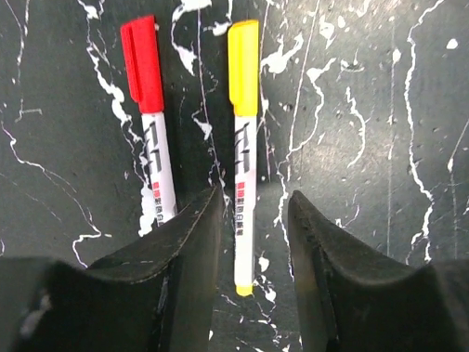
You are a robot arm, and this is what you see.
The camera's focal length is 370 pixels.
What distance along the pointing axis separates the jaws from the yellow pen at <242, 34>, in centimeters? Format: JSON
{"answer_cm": 5.4}
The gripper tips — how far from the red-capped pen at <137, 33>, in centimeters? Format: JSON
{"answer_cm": 8.2}
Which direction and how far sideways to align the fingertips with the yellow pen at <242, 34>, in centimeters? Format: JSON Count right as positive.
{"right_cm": -0.5}
